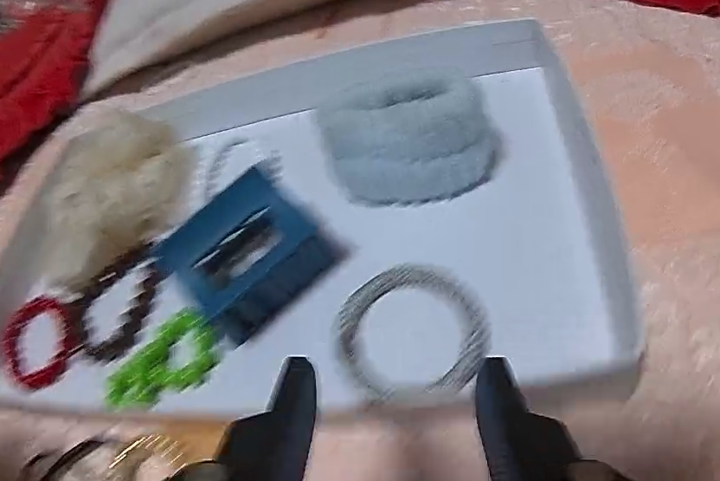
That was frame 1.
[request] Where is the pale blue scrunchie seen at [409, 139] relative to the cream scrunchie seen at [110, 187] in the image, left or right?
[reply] Right.
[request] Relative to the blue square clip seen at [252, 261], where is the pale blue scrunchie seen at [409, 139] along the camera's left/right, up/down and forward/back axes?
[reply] 6.6 cm to the right, 5.1 cm up and 0.1 cm forward.
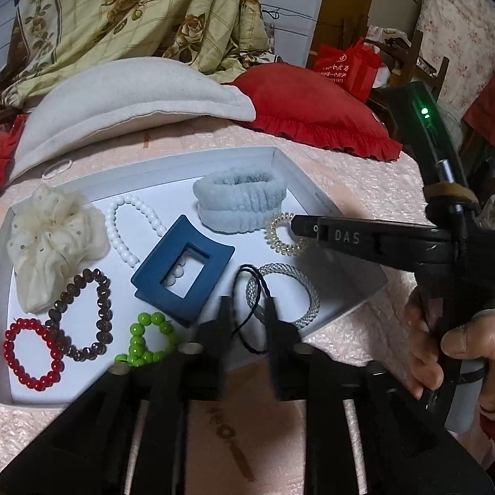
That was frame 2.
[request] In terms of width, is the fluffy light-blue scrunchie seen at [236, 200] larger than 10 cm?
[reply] No.
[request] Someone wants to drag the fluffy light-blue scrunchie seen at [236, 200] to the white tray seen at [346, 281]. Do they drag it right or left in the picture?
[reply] Right.
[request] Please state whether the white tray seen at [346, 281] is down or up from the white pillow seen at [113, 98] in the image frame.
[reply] Down.
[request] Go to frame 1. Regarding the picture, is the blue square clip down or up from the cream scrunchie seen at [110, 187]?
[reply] Down.
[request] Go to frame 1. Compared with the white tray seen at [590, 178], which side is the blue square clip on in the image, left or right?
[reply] Left.
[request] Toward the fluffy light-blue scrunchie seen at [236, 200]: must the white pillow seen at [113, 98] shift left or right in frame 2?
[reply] Right.
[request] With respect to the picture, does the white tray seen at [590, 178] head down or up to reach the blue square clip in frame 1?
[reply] Down.
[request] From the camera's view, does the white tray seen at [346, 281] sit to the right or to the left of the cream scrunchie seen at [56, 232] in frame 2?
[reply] Right.
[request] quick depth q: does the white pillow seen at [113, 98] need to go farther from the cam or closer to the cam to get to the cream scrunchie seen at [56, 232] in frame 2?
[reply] Closer.
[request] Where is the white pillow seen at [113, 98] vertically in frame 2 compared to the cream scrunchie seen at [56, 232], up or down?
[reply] Up.
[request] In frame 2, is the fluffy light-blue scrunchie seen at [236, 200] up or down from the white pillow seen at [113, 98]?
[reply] Down.
